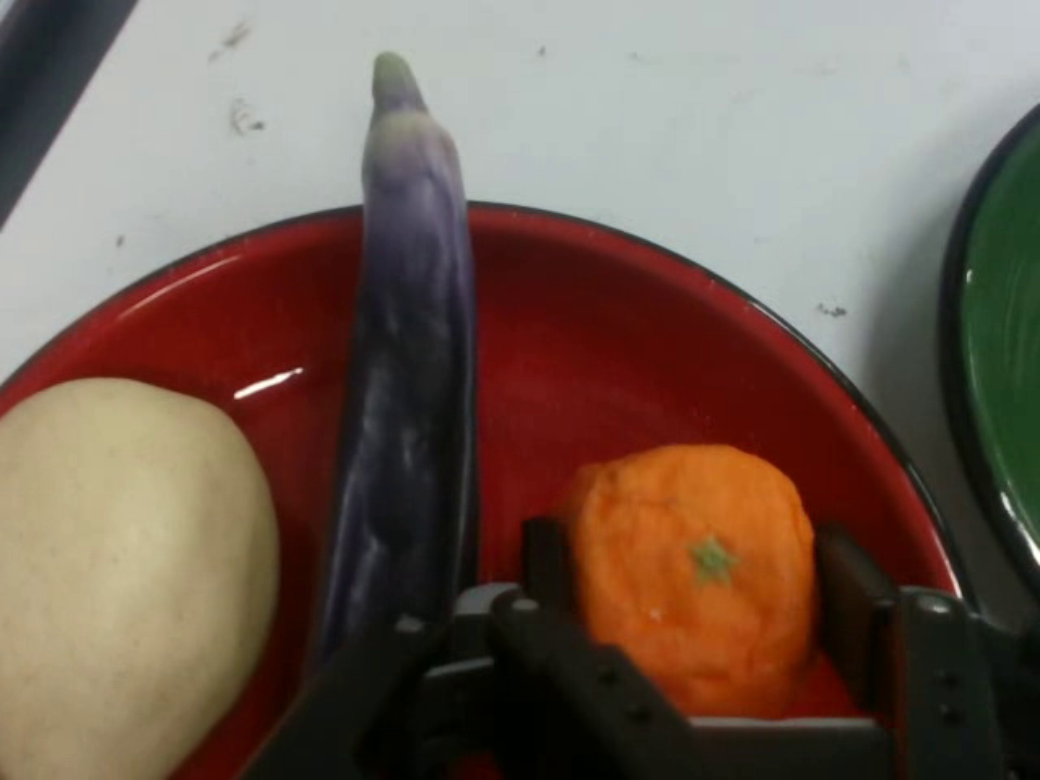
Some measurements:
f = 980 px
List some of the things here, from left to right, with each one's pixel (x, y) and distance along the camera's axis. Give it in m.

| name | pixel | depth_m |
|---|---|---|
| beige round potato | [138, 528] | 0.188 |
| purple eggplant | [402, 537] | 0.201 |
| red bowl | [597, 343] | 0.255 |
| green bowl | [990, 294] | 0.240 |

